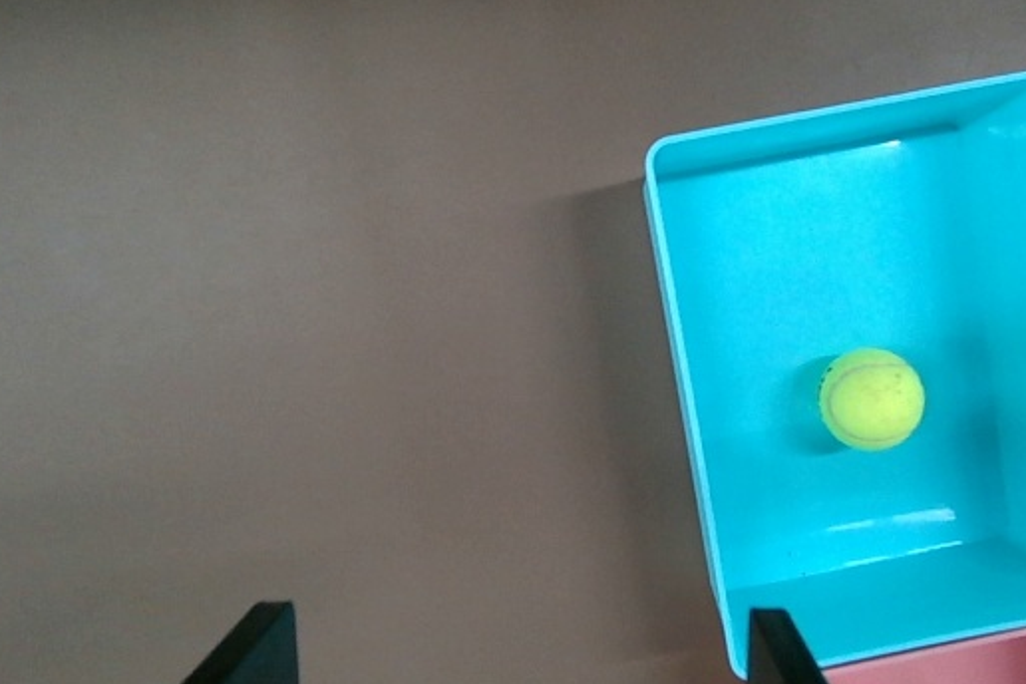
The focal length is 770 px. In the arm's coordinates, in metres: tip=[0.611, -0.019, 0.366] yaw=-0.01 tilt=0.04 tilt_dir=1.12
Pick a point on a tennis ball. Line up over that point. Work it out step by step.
Tennis ball: at (871, 400)
Spot straight below the gripper: (548, 392)
Offset right in the picture: about 0.200 m
Offset up in the picture: about -0.001 m
Picture right, in the arm's axes = (cos(yaw), sin(yaw)) = (cos(-0.01), sin(-0.01)) = (1.000, -0.010)
Picture up, in the arm's axes = (-sin(yaw), cos(yaw)) = (0.010, 1.000)
Move = offset right * picture right + offset up * picture up = 0.200 * (1.000, -0.010) + (-0.001) * (0.010, 1.000) = (0.200, -0.003) m
Goal = tip + move = (0.611, -0.019) + (0.200, -0.003) = (0.811, -0.022) m
Length of the move = sqrt(0.200^2 + (-0.003)^2) = 0.200 m
Lined up already (within 0.02 m)? 0.200 >= 0.02, so no
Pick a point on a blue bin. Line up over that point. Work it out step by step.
Blue bin: at (679, 362)
Spot straight below the gripper: (548, 392)
Offset right in the picture: about 0.078 m
Offset up in the picture: about 0.027 m
Picture right, in the arm's axes = (cos(yaw), sin(yaw)) = (cos(-0.01), sin(-0.01)) = (1.000, -0.010)
Picture up, in the arm's axes = (-sin(yaw), cos(yaw)) = (0.010, 1.000)
Move = offset right * picture right + offset up * picture up = 0.078 * (1.000, -0.010) + 0.027 * (0.010, 1.000) = (0.078, 0.026) m
Goal = tip + move = (0.611, -0.019) + (0.078, 0.026) = (0.689, 0.007) m
Length of the move = sqrt(0.078^2 + 0.026^2) = 0.082 m
Lined up already (within 0.02 m)? 0.082 >= 0.02, so no
